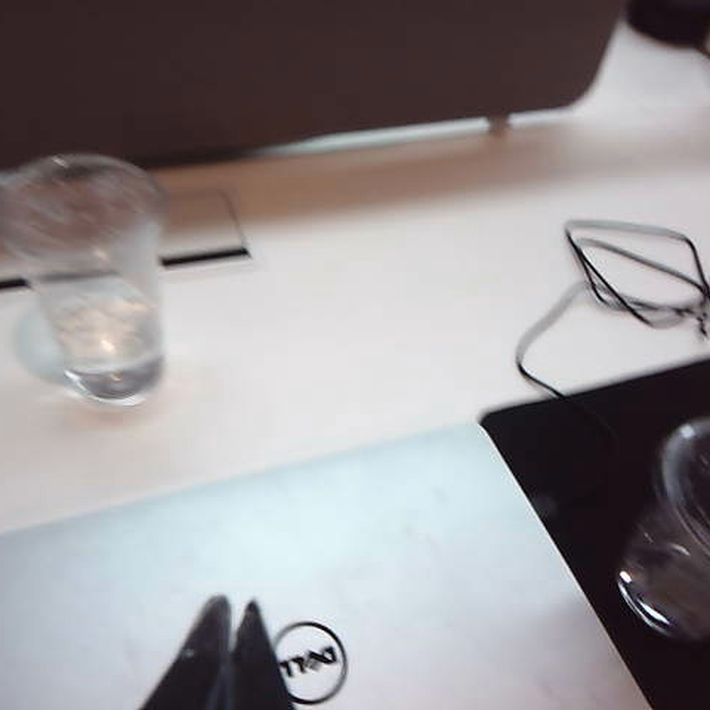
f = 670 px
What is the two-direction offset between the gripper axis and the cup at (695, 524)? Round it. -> right 19 cm, down 14 cm
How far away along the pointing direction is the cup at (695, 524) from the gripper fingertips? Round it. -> 18 cm
